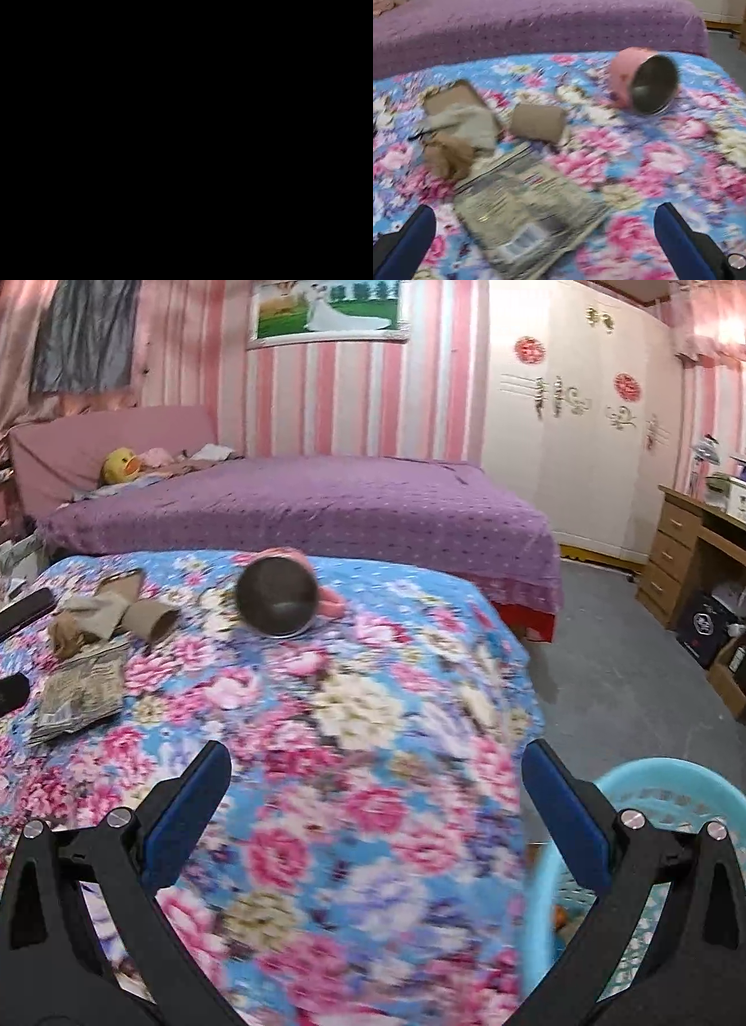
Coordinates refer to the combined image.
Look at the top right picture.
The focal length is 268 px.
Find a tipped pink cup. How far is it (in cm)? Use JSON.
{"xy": [643, 87], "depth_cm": 33.3}
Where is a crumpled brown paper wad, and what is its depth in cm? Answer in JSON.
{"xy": [449, 156], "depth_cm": 23.3}
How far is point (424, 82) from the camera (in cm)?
41.6
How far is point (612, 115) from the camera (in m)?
0.308
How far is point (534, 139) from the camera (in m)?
0.294
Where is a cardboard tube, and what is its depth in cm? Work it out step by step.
Position in the image: (538, 124)
Endpoints: (533, 140), (542, 104)
Size in the image = √((542 - 533)² + (140 - 104)²) = 37 px
Actual size ≈ 4.2 cm
Depth = focal length · actual size / size in the image = 268 · 4.2 / 37 = 30.4 cm
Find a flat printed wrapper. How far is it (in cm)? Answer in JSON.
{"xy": [530, 211], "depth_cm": 20.7}
